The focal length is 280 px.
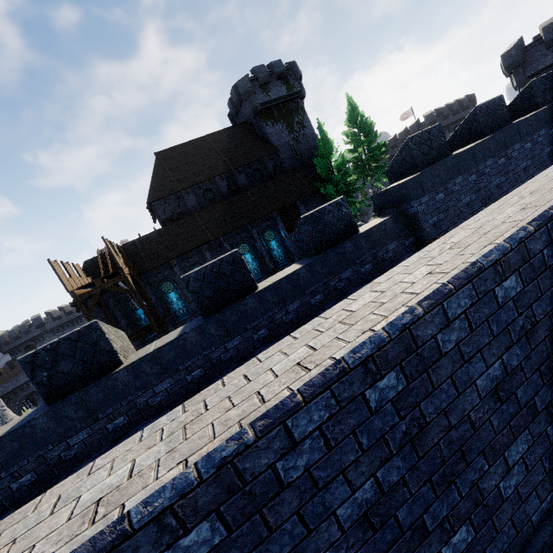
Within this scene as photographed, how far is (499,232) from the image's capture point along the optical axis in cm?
271

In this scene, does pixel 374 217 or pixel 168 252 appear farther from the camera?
pixel 374 217

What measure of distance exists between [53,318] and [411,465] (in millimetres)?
61576

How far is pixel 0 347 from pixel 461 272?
6924 cm

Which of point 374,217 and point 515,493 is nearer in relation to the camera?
point 515,493

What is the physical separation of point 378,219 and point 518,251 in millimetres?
5315

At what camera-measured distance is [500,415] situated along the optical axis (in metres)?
2.39

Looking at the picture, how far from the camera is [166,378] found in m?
5.23

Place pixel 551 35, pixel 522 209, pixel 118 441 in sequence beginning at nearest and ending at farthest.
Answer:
pixel 522 209
pixel 118 441
pixel 551 35

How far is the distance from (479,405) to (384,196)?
6253mm

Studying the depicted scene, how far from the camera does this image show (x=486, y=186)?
764 centimetres

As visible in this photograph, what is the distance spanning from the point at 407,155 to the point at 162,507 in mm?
8993

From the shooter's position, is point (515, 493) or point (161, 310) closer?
point (515, 493)

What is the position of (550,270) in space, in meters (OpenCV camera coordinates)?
(2.61, -0.05, 2.63)

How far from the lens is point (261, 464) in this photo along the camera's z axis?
169 cm

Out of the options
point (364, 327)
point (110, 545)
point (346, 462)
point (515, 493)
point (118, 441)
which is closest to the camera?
point (110, 545)

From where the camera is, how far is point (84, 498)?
1786mm

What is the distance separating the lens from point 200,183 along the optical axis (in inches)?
1141

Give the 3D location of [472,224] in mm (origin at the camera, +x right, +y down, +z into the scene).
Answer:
(2368, -633, 3346)

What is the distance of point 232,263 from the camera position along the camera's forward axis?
5.92 meters

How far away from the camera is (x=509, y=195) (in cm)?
375

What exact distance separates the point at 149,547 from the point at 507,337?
3.01 m

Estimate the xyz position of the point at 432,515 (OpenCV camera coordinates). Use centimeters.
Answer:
(120, 184, 213)
